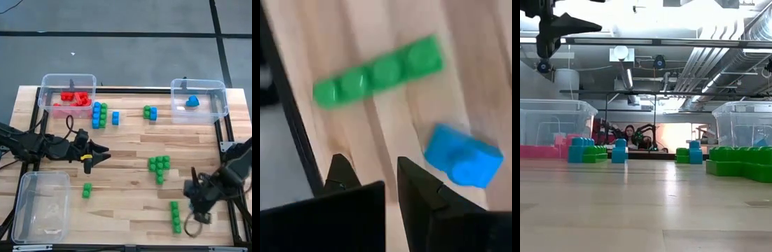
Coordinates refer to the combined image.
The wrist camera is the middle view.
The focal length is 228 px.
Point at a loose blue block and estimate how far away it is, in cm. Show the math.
Location: (462, 155)
Endpoints: (427, 143), (495, 174)
Size in the image = √((495 − 427)² + (174 − 143)²) = 75 px
Actual size ≈ 6.4 cm
Depth = focal length × actual size / size in the image = 228 × 6.4 / 75 = 19.5 cm
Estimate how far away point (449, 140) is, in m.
0.204
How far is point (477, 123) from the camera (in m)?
0.216
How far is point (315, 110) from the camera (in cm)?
26.6
